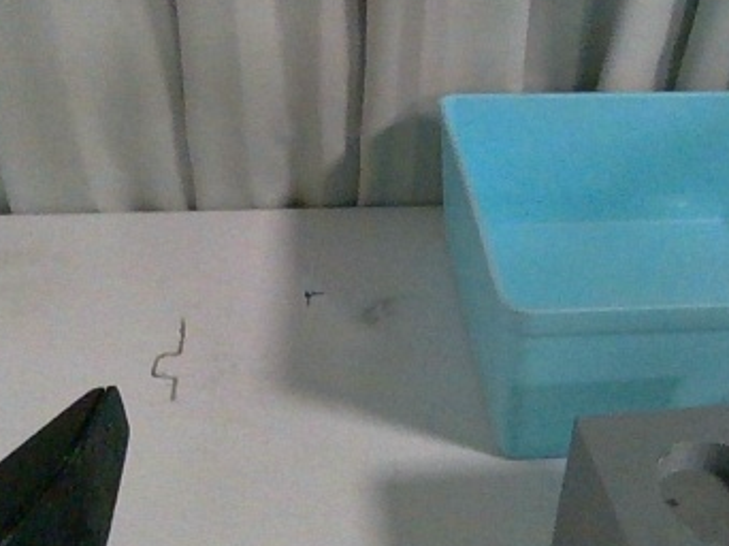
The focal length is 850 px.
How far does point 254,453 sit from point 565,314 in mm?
178

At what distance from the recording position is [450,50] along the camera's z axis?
1.809 feet

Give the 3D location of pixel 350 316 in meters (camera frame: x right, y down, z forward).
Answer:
(-0.008, 0.026, 0.532)

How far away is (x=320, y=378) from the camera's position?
487mm

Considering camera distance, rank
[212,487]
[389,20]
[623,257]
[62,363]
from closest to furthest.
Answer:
1. [212,487]
2. [62,363]
3. [389,20]
4. [623,257]

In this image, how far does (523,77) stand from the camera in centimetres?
58.7

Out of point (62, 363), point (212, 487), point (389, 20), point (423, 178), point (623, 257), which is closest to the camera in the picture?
point (212, 487)

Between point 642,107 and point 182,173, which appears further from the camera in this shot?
point 182,173

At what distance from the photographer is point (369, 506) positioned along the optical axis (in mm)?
414

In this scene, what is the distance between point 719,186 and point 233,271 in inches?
13.82

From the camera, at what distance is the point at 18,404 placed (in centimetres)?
47.2

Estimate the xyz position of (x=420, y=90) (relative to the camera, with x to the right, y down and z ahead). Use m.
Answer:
(0.038, -0.124, 0.570)

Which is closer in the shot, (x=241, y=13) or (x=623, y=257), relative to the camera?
(x=241, y=13)

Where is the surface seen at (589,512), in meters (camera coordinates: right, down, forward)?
(0.088, 0.093, 0.336)

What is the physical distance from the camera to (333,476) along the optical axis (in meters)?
0.429

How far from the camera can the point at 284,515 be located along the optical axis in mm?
410

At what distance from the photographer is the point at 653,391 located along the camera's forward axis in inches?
15.75

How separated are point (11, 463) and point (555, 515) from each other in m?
0.360

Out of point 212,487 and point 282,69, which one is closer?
point 212,487

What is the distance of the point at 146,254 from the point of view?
0.588m

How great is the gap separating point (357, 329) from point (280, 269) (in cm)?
8.1

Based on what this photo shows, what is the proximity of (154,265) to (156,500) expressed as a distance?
202 millimetres

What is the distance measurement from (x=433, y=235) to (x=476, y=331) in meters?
0.159
